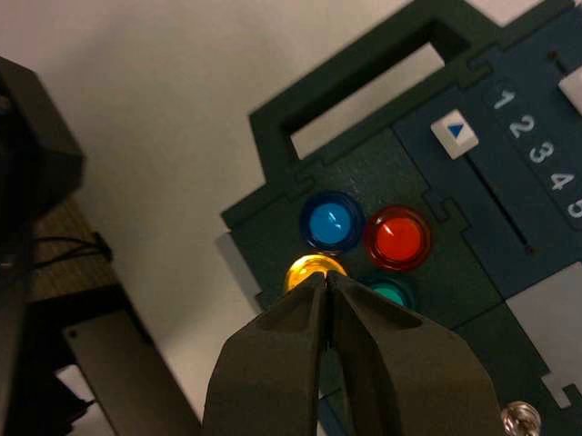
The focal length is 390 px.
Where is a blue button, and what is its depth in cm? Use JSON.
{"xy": [329, 220], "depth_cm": 18.7}
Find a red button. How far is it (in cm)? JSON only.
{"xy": [398, 236], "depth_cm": 18.0}
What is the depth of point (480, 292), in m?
0.180
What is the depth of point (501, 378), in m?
0.178
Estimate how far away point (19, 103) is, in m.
0.209
